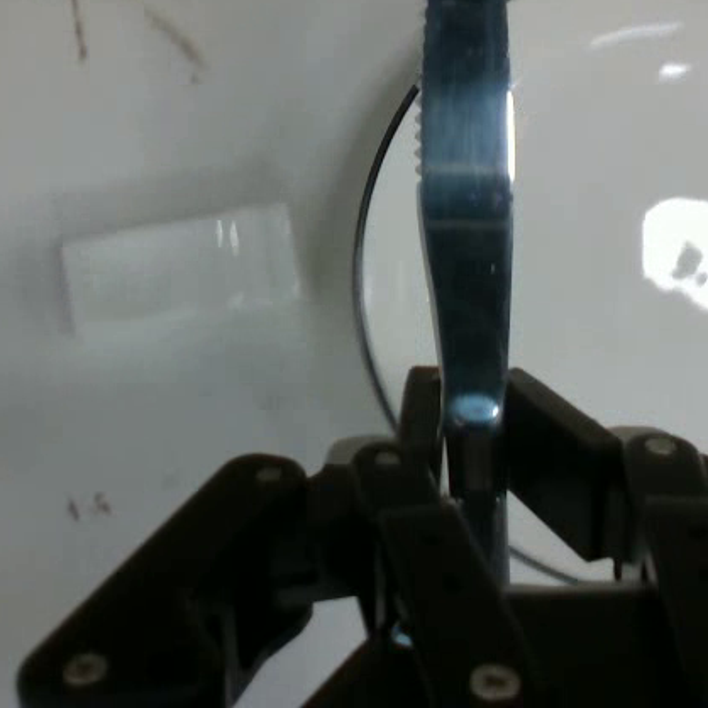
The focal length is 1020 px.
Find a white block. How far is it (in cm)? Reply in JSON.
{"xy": [182, 268], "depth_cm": 30.5}
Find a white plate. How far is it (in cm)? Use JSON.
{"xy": [681, 251], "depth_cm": 30.9}
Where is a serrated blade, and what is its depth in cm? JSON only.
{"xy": [464, 149], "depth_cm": 14.0}
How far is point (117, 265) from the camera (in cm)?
30.7
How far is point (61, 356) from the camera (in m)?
0.326
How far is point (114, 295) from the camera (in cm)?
30.8
